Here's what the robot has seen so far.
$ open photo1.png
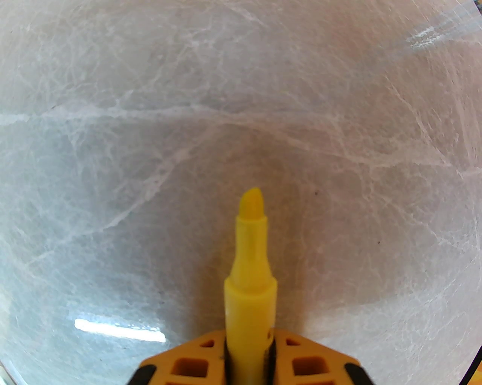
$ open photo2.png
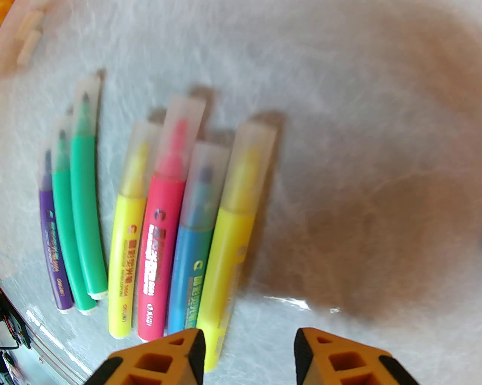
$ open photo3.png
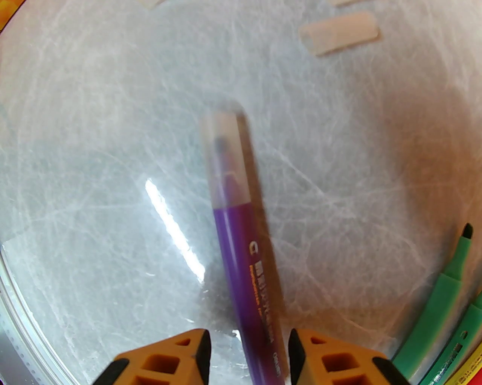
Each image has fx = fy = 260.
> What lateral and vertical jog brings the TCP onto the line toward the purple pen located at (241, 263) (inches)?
0.1 in to the left and 0.9 in up, then it's aligned.
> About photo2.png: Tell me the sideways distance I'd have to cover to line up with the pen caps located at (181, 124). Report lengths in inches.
1.2 in to the left, roughly.
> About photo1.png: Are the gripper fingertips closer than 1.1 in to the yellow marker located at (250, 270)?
nope
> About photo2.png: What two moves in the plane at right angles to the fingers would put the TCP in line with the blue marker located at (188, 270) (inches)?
I'd say 1.0 in to the left and 0.4 in up.
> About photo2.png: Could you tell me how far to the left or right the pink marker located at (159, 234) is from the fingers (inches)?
Close to 1.5 in to the left.
